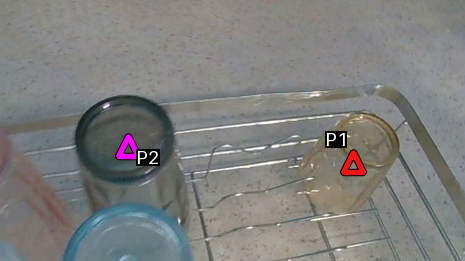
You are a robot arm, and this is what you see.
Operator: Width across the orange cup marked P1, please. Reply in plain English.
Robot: Around 0.062 meters, I'd say.
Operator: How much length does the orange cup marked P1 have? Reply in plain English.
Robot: around 0.103 meters
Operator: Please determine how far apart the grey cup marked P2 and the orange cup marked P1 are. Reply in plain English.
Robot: approx 0.185 meters
